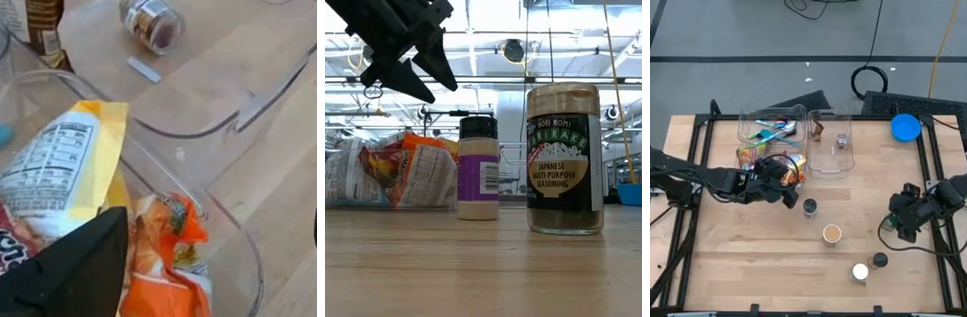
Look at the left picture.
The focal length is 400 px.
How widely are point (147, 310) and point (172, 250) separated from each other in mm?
29

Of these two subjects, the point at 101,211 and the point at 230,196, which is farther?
the point at 230,196

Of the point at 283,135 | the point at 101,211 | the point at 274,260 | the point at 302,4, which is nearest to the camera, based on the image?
the point at 101,211

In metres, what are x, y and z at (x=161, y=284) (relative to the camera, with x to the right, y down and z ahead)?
(0.002, 0.053, 0.170)

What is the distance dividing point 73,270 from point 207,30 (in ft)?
1.225

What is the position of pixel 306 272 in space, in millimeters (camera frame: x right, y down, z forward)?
(102, 79, 272)

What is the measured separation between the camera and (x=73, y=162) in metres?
0.183

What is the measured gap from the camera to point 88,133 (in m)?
0.193

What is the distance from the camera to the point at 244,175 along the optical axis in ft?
1.028

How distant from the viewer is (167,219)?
192 millimetres

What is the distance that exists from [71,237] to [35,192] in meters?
0.099

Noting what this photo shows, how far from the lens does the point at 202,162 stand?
0.318 m

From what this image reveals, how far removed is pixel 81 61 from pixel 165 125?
0.106 metres

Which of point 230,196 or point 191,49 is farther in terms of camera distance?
point 191,49

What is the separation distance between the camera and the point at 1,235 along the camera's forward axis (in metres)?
0.161

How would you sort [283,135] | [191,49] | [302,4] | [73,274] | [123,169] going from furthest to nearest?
[302,4], [191,49], [283,135], [123,169], [73,274]

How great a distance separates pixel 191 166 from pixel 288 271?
105 mm

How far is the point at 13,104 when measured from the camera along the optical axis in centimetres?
34.1

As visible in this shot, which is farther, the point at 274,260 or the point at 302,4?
the point at 302,4

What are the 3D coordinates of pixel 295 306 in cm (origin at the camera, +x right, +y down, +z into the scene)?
(9.0, 9.7, 26.0)

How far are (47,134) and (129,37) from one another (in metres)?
0.223

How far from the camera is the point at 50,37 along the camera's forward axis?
31.4cm

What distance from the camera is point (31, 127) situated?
0.329 m
